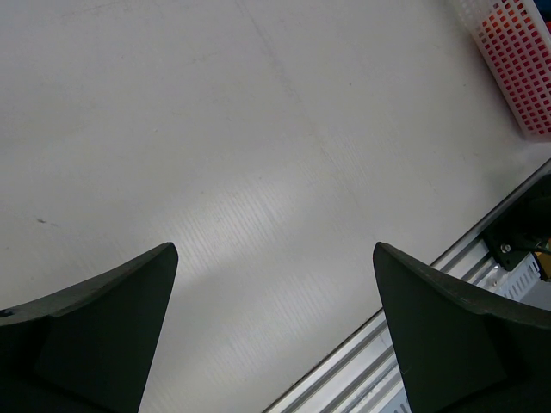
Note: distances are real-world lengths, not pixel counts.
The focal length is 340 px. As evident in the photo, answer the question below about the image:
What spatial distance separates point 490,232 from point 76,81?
54.6 centimetres

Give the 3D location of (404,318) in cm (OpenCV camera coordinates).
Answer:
(4.3, 3.6, 11.4)

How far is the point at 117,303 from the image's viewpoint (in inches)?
3.77

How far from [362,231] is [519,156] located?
0.334 m

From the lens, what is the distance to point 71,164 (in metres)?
0.315

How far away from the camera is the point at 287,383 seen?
35.7 centimetres

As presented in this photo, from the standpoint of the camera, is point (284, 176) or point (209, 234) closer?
point (209, 234)

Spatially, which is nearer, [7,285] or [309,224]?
[7,285]

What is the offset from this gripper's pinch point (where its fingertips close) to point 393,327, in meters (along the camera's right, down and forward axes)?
(0.044, 0.026, -0.024)

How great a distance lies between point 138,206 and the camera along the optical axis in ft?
1.082

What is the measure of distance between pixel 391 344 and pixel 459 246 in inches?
6.85

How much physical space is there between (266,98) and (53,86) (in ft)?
0.707

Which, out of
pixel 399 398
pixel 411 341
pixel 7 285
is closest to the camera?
pixel 411 341

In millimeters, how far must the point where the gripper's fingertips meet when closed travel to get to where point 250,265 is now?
217

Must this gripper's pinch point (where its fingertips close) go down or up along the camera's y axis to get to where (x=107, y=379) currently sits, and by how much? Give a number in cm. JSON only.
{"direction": "down", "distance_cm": 2.8}

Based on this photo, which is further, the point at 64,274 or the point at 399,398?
the point at 399,398

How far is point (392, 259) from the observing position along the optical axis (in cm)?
12.6

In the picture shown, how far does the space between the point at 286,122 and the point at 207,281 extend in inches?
7.99

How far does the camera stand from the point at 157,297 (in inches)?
4.97

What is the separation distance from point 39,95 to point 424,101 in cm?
47.2

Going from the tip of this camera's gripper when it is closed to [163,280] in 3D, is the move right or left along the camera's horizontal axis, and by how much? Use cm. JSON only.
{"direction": "left", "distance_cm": 4.4}

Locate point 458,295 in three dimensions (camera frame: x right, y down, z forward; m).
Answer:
(0.046, 0.021, 0.086)

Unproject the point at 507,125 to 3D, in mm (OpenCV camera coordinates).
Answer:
(373, -141, 543)

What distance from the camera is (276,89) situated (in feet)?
1.321

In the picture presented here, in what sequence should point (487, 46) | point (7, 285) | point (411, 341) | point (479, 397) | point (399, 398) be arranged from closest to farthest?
point (479, 397) → point (411, 341) → point (7, 285) → point (399, 398) → point (487, 46)

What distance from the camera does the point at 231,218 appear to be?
1.185 ft

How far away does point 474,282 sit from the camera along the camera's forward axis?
0.469 meters
